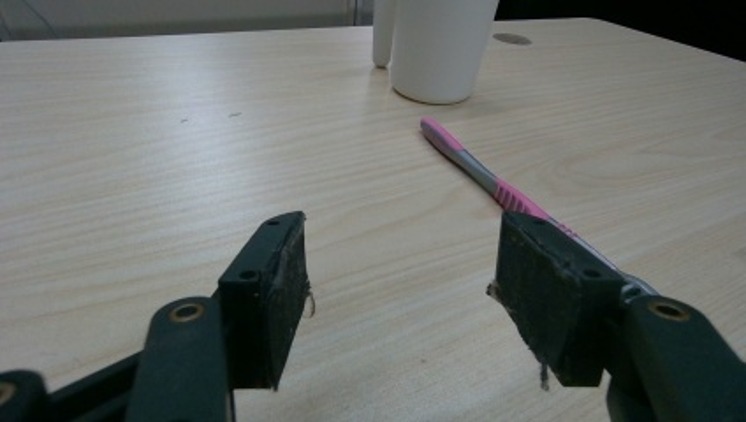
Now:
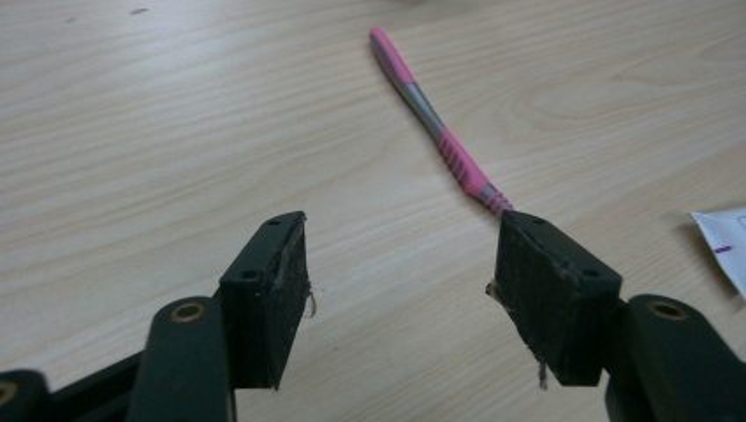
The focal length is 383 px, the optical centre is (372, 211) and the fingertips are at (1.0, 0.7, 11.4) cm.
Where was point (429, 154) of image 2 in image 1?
[486, 202]
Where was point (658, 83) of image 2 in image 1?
[685, 155]
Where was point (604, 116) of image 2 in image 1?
[642, 177]
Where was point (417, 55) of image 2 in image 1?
[462, 138]
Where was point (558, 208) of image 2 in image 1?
[624, 244]
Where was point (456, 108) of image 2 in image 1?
[504, 171]
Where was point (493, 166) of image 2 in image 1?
[549, 212]
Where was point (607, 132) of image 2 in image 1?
[650, 188]
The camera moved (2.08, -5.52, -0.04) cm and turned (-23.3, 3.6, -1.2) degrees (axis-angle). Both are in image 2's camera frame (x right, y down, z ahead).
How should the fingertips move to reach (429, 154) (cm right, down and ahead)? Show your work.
Match in image 1: (486, 202)
Lens distortion: small
Corrected for the turn = (486, 202) rotated by (23.3, -3.6, 1.2) degrees = (472, 39)
Disparity in y = 39 - 154 = -115 px
Pixels from centre = 39 - 211 = -172 px
Depth = (focal length * move down - pixels from centre * move ahead) / disparity = (383 * (-5.52) - (-172) * (-0.04)) / (-115) = (-2114.16 - 6.88) / (-115) = -2121.04 / (-115) = 18.4 cm
Right of the camera = (x - centre x) * depth / focal length = (429 - 372) * 18.4 / 383 = 2.7 cm
Down from the camera = (y - centre y) * depth / focal length = (154 - 211) * 18.4 / 383 = -2.7 cm
Offset = (right, down, depth) - fingertips = (2.7, -2.7, 18.4) - (1.0, 0.7, 11.4) = (1.7, -3.4, 7.0) cm
Would the fingertips close on that exact spot? no
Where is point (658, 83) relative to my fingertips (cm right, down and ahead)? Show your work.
Match in image 1: (685, 155)
Lens distortion: small
Corrected for the turn = (685, 155) rotated by (23.3, -3.6, 1.2) degrees = (693, -9)
Disparity in y = -9 - 83 = -92 px
Pixels from centre = -9 - 211 = -220 px
Depth = (focal length * move down - pixels from centre * move ahead) / disparity = (383 * (-5.52) - (-220) * (-0.04)) / (-92) = (-2114.16 - 8.8) / (-92) = -2122.96 / (-92) = 23.1 cm
Right of the camera: about 17.5 cm
Down from the camera: about -7.8 cm
Offset = (right, down, depth) - fingertips = (17.5, -7.8, 23.1) - (1.0, 0.7, 11.4) = (16.5, -8.5, 11.7) cm
Would the fingertips close on that exact spot? no
